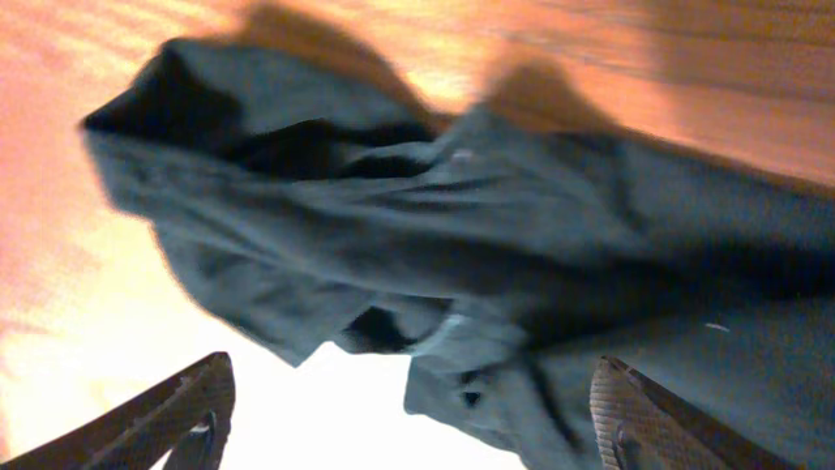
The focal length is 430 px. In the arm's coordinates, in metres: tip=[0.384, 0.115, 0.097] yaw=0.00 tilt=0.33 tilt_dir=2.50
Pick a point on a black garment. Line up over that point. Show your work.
Black garment: at (491, 248)
Spot straight below the gripper: (460, 288)
Gap right in the image: about 0.010 m
Gap up in the image: about 0.013 m
Image right, in the arm's axes = (cos(yaw), sin(yaw)) = (cos(0.00), sin(0.00)) = (1.000, 0.000)
Image up, in the arm's axes = (-sin(yaw), cos(yaw)) = (0.000, 1.000)
Move = gap right * image right + gap up * image up = 0.010 * (1.000, 0.000) + 0.013 * (0.000, 1.000) = (0.010, 0.013) m
Target = tip + move = (0.384, 0.115) + (0.010, 0.013) = (0.394, 0.128) m
Distance to move = sqrt(0.010^2 + 0.013^2) = 0.016 m
Lined up before the move (within 0.02 m)? 0.016 < 0.02, so yes
